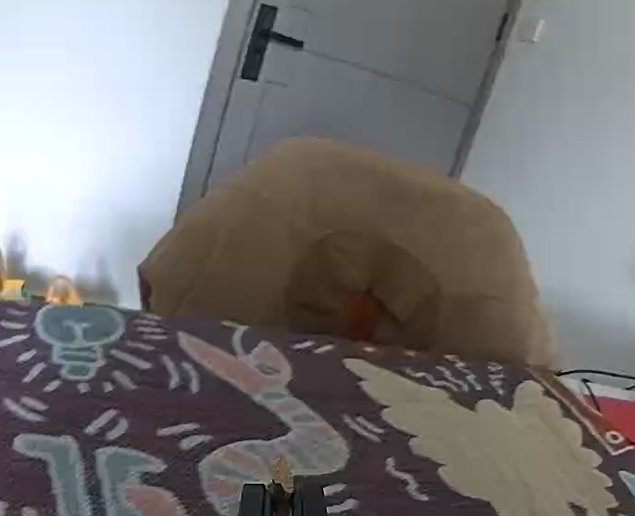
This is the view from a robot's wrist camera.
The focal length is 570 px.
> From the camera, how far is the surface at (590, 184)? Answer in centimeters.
Roughly 127.3 cm from the viewpoint.
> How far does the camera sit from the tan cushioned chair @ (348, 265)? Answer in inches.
About 29.3 in from the camera.
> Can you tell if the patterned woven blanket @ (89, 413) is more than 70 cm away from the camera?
no
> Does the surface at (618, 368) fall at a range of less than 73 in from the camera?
yes
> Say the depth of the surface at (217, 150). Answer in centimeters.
160.3 cm.
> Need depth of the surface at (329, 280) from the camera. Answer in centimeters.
That's 73.7 cm.
